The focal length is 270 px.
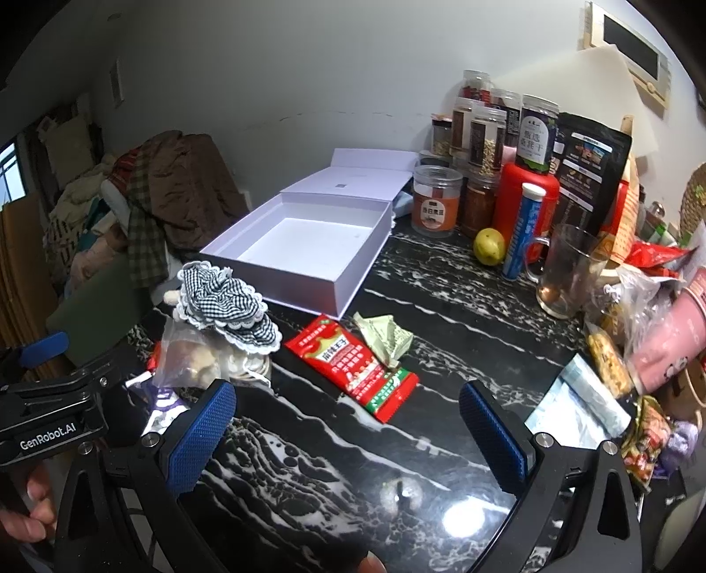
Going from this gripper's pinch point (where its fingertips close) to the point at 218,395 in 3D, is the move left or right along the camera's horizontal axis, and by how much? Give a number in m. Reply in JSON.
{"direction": "left", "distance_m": 0.051}

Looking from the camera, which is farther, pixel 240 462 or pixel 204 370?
pixel 204 370

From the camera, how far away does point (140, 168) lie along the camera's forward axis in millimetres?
586

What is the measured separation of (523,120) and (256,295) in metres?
0.426

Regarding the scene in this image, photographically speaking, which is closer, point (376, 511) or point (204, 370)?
point (376, 511)

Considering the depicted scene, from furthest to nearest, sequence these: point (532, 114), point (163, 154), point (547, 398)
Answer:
1. point (163, 154)
2. point (532, 114)
3. point (547, 398)

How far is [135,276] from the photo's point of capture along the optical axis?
0.633m

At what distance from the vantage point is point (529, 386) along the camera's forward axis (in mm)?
232

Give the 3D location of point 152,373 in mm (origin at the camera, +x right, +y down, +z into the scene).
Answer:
(-219, 81, 239)

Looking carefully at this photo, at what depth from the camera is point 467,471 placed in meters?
0.181

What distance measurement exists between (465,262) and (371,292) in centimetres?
16.6

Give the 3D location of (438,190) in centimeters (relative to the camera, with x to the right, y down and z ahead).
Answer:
(14.4, -17.7, 39.1)

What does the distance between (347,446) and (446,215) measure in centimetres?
37.8

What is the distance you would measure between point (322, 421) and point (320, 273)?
8.41 inches

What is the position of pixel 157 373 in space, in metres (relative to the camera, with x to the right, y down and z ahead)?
(-0.177, 0.068, 0.200)

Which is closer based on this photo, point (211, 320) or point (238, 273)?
point (211, 320)

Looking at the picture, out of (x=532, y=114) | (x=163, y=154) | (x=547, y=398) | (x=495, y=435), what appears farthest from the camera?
(x=163, y=154)

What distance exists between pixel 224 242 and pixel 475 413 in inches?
16.18

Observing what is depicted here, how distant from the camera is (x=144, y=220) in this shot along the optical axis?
24.98 inches

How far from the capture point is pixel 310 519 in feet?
0.528

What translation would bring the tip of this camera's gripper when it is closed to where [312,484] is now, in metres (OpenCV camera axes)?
(-0.031, 0.114, 0.055)

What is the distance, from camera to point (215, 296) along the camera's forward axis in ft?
0.769

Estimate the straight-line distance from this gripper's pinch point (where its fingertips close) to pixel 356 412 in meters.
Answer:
0.124

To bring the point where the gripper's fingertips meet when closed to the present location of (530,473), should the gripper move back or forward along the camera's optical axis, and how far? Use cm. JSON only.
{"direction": "back", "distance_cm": 7.6}

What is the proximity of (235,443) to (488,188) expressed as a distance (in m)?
0.493

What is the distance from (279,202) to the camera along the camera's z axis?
19.51 inches

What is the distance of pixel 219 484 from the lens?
178mm
